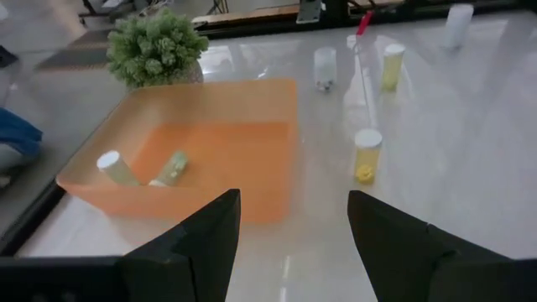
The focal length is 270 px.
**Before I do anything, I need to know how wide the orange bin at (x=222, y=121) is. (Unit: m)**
~0.263 m

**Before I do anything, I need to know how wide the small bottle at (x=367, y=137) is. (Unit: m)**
~0.021 m

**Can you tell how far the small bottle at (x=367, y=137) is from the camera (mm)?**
~274 mm

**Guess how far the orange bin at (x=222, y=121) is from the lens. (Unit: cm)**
~41.6 cm

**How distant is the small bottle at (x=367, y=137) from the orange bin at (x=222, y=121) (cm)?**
~22.5 cm

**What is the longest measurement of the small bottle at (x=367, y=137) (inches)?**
~2.5 in

